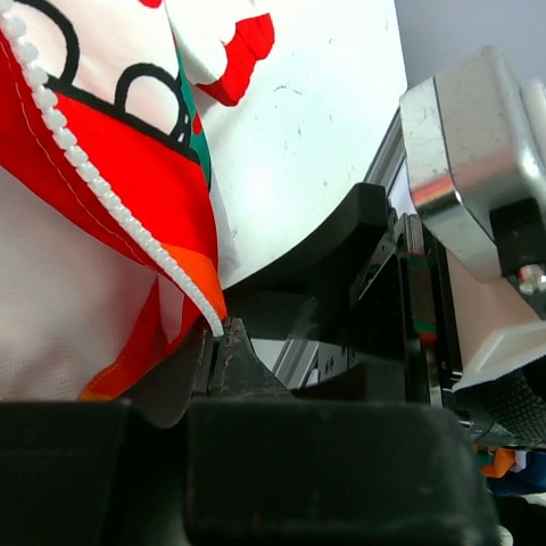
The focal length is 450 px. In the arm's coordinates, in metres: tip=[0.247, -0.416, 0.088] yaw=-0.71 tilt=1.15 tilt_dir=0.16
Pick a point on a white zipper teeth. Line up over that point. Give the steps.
White zipper teeth: pixel (11, 25)
Going straight down, the gripper lands at: (95, 306)
Offset right in the picture ≈ -0.059 m
Offset up in the picture ≈ 0.080 m
Picture right, in the arm's axes = (cos(yaw), sin(yaw)) = (cos(-0.71), sin(-0.71)) = (0.758, -0.652)
Picture up, in the arm's axes = (-sin(yaw), cos(yaw)) = (0.652, 0.758)
Move = offset right × picture right + offset up × picture up = -0.059 × (0.758, -0.652) + 0.080 × (0.652, 0.758) = (0.007, 0.099) m
New position = tip + move = (0.247, -0.416) + (0.007, 0.099) = (0.254, -0.317) m
Length of the move = √(0.007² + 0.099²) = 0.099 m
Already lined up (within 0.02 m)? 0.099 ≥ 0.02, so no
